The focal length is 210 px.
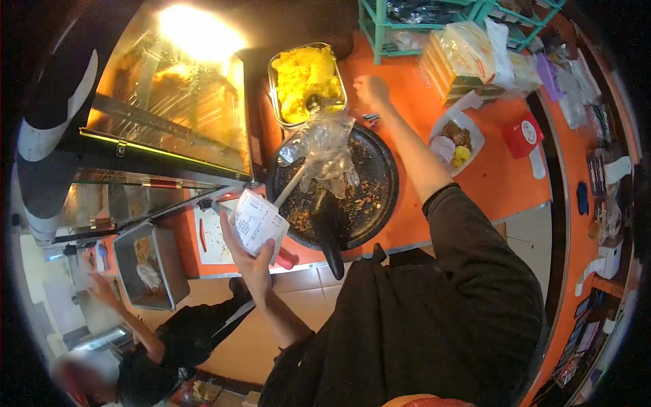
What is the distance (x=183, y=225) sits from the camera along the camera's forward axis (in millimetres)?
664

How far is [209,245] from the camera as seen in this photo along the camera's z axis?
0.651m

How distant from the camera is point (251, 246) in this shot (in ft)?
1.012

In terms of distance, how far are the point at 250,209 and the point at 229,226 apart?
45 mm

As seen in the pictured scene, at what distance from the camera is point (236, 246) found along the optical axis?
29.9cm

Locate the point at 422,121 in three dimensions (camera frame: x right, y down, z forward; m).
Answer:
(0.279, -0.267, 0.541)

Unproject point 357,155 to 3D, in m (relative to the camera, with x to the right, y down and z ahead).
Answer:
(0.076, -0.149, 0.544)

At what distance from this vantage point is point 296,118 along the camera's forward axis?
549 mm

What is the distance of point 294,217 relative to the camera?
56.0 centimetres

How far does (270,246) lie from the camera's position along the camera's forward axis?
0.318 metres

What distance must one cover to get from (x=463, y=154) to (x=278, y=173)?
0.534m

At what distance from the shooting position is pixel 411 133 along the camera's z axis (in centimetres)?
34.8

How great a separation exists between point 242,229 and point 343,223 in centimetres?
29.9

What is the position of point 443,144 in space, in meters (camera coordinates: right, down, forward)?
(0.312, -0.182, 0.489)

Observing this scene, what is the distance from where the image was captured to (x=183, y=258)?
64.9 cm

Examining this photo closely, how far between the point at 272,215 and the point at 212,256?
1.611 ft
